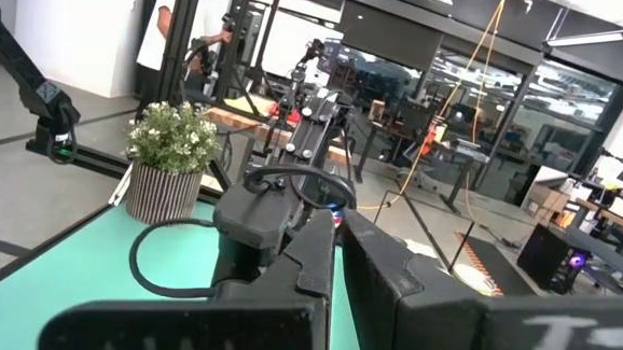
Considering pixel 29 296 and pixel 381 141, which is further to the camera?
pixel 381 141

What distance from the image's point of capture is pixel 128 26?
3.780 m

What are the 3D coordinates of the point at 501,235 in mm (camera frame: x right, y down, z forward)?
(2250, 713, 4106)

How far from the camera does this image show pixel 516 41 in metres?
4.135

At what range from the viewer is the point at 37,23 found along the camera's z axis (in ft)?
11.864

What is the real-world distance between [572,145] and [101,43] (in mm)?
5785

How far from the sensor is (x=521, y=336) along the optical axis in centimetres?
3.5

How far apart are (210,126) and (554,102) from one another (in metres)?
4.954

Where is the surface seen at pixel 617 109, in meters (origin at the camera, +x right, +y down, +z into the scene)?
(3.834, -0.823, 4.307)

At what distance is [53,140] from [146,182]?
11.63 inches

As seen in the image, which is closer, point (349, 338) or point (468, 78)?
point (349, 338)

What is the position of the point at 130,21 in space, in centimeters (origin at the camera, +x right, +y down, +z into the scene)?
(-199.3, -170.2, 378.6)

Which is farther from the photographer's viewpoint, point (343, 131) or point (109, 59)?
point (109, 59)

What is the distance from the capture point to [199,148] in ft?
2.167

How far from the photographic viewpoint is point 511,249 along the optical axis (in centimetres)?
389.2

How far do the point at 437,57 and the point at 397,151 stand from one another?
1.226 m

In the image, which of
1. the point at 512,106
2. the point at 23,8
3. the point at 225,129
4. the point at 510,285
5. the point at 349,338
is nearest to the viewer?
the point at 349,338

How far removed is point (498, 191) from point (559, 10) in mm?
2288

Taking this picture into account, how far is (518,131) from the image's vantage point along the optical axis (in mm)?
4425

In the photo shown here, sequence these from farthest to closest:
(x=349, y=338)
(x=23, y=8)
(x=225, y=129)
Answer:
(x=23, y=8) > (x=225, y=129) > (x=349, y=338)

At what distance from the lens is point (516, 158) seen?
4532 millimetres

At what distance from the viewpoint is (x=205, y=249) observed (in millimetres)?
641

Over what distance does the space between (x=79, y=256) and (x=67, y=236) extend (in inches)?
2.36
